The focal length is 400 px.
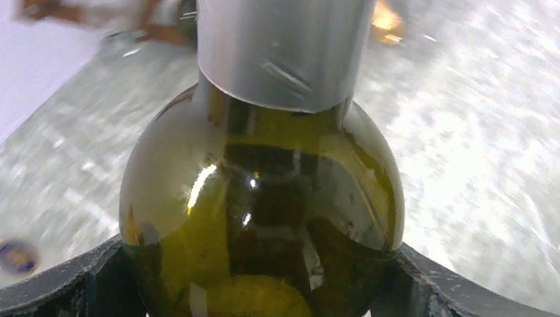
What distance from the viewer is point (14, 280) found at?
0.246 meters

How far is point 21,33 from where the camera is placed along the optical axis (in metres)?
0.529

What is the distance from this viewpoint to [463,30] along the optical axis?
0.443 m

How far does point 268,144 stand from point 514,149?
1.144 feet

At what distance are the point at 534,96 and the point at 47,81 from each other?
1.997 ft

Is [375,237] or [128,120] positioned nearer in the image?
[375,237]

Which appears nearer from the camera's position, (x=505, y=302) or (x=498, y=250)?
(x=505, y=302)

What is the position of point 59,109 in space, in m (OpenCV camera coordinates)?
(-0.311, -0.069, 0.564)

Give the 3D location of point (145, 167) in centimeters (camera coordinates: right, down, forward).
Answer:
(-3.0, 0.2, 8.9)

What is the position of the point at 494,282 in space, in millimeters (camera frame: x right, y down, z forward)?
(165, 95, 298)

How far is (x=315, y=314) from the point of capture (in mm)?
85

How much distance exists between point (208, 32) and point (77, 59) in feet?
2.011

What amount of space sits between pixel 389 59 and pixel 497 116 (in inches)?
5.17

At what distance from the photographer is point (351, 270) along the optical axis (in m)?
0.086

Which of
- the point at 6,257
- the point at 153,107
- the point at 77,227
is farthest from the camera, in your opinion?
the point at 153,107

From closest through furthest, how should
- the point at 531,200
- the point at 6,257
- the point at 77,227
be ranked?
the point at 6,257 → the point at 531,200 → the point at 77,227

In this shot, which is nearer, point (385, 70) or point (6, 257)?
point (6, 257)

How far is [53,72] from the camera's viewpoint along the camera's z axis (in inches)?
22.62

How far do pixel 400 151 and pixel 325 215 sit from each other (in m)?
0.322

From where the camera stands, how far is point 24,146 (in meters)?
0.542

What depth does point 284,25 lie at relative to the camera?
6.2 cm

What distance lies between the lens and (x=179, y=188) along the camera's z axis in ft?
0.267
